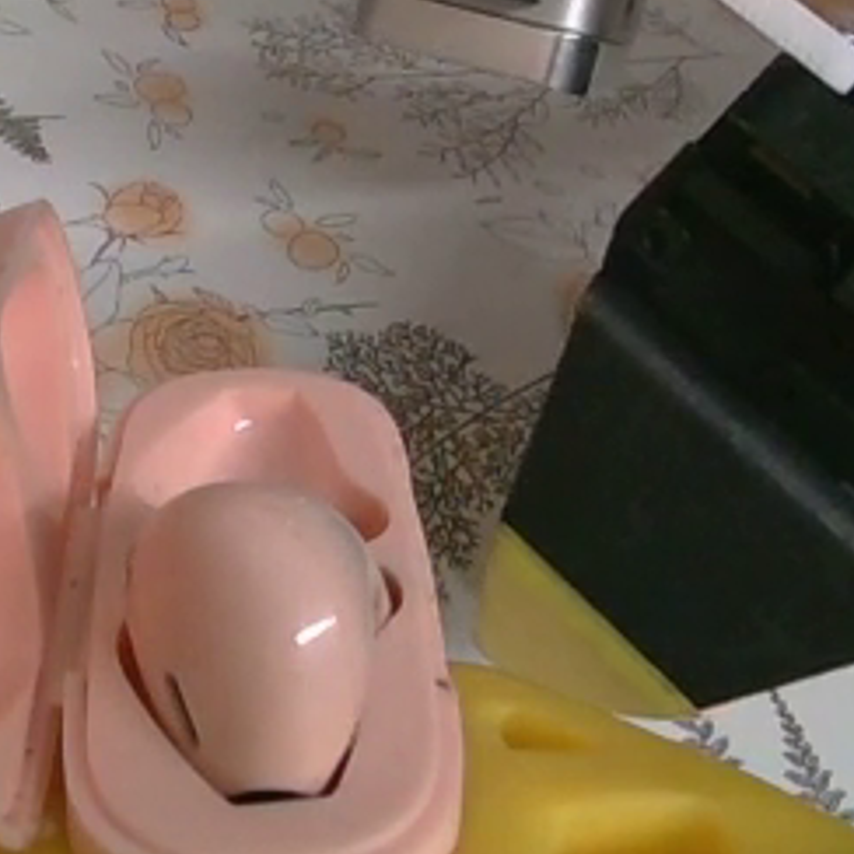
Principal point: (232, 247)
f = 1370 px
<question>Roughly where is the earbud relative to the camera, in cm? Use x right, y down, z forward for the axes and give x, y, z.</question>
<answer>(0.1, 1.6, 6.4)</answer>
